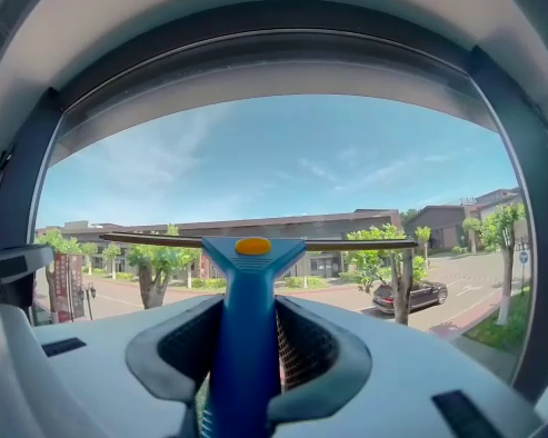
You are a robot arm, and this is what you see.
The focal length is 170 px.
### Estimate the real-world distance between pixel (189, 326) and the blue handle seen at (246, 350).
It comes to 26 millimetres.

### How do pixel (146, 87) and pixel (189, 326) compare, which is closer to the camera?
Closer: pixel (189, 326)

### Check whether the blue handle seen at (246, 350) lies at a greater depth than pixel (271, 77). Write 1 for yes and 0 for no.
0

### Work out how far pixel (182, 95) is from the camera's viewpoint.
I'd estimate 475 millimetres.

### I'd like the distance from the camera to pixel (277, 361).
Maybe 60 millimetres.

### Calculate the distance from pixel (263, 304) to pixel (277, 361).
26 millimetres

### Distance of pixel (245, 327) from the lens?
Roughly 64 millimetres from the viewpoint.

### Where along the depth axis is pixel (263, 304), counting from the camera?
Pixel (263, 304) sits about 72 millimetres away.

